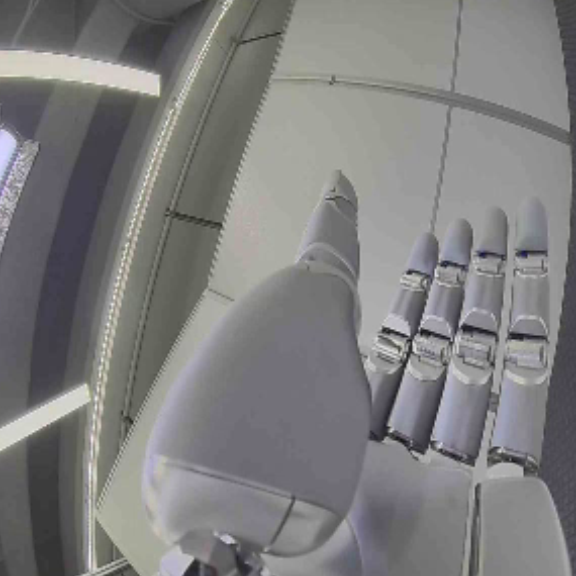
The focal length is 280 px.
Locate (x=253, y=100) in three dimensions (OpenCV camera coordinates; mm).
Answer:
(-260, -1023, 1721)

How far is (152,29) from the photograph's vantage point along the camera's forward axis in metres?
1.89

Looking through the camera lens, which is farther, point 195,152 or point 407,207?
point 195,152

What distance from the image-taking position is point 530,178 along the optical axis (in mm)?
679

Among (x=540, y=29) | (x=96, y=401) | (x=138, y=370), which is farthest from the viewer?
(x=138, y=370)

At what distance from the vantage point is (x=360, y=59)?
1036 mm

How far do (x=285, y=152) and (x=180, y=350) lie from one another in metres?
0.85

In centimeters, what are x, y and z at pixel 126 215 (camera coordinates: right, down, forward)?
(-108.5, -37.5, 166.1)

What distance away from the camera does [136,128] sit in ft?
5.90

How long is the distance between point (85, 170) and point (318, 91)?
6.133ft

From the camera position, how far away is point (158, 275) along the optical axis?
1.96m

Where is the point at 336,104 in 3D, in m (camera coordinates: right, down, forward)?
(0.196, -0.640, 1.077)

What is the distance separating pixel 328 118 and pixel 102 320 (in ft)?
5.64

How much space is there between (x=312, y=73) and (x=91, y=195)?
71.92 inches

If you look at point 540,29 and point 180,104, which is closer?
point 540,29

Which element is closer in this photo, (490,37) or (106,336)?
(490,37)

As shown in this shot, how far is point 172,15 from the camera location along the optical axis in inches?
69.05

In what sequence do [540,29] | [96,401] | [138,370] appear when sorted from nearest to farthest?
[540,29]
[96,401]
[138,370]

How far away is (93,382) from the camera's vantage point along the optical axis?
1632 mm

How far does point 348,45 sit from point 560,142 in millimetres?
974

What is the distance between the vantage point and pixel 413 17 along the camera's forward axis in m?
0.93

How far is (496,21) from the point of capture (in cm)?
74.0

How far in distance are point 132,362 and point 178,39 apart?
6.608 ft
